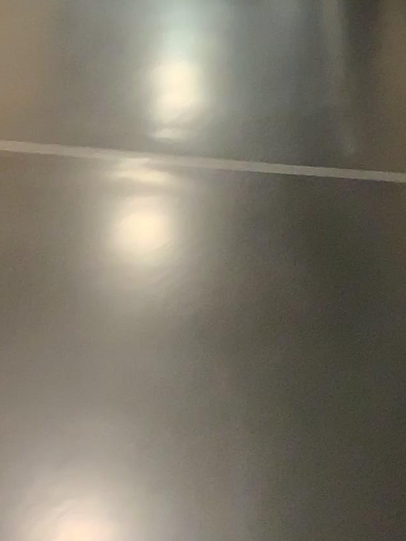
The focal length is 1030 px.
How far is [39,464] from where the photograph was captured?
1997 mm

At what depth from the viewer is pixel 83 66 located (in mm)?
3688

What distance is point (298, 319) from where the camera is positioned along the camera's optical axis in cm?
243

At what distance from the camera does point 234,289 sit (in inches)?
99.1

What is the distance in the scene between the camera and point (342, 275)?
2.59m

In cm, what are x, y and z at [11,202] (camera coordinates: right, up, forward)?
(-51, 18, 280)

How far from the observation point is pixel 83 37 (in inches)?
156

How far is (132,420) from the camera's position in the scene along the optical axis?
2114 mm

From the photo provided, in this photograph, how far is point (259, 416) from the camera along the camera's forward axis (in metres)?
2.14

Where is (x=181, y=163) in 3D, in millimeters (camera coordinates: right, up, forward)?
(-63, 314, 3039)

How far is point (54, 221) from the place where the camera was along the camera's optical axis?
273 centimetres
